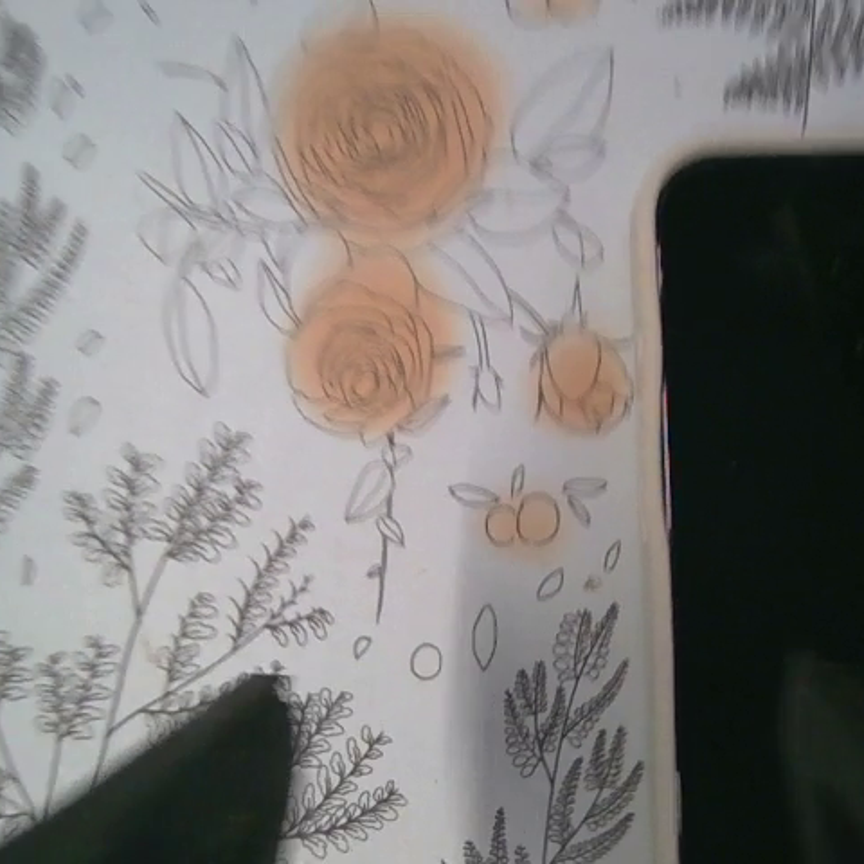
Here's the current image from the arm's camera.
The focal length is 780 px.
**Question:** After a quarter turn to the right, which edge would the flowered cloth at (45, 360) be closer to, the bottom or top?
A. top
B. bottom
**Answer:** A.

**Question:** Would turning the camera left reduce the error in centring the flowered cloth at (45, 360)?
A. yes
B. no
**Answer:** A.

